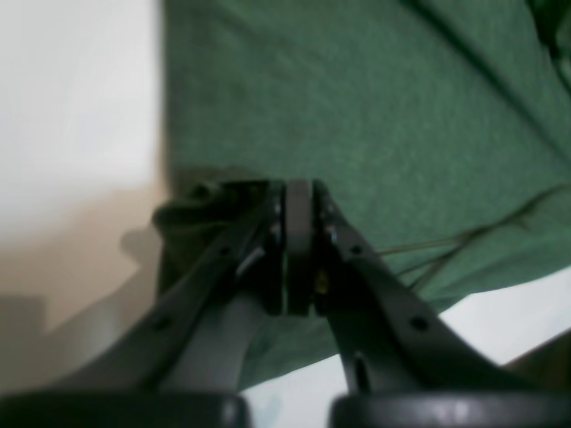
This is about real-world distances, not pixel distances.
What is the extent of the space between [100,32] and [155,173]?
5.3 cm

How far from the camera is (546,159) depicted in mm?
243

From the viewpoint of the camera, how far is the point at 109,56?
0.118 meters

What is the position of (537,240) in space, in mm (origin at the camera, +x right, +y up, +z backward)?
(177, -19, -220)

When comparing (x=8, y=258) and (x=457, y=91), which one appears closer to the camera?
(x=8, y=258)

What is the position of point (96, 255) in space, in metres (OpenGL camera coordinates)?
(-0.068, -0.015, -0.119)

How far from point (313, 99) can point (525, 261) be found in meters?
0.189

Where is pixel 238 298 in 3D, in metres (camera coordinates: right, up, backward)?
(-0.012, -0.022, -0.083)

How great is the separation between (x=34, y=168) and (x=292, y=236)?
3.55 inches

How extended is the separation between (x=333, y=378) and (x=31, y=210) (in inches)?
5.90

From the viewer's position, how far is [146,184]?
124mm

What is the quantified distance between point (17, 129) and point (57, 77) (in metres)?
0.022

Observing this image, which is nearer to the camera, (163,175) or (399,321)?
(399,321)

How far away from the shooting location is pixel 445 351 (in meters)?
0.054

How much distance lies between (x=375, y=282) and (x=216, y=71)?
110 mm

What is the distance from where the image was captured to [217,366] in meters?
0.076

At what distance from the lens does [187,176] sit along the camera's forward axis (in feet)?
0.429

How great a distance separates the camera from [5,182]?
0.354 ft

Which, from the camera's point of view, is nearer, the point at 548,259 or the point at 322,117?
the point at 322,117

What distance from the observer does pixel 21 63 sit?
10.9cm

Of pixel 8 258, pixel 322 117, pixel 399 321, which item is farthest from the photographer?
pixel 322 117

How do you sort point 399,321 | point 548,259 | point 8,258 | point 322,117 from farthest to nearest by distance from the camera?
point 548,259 > point 322,117 > point 8,258 > point 399,321

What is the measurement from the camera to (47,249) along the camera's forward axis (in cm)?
11.3
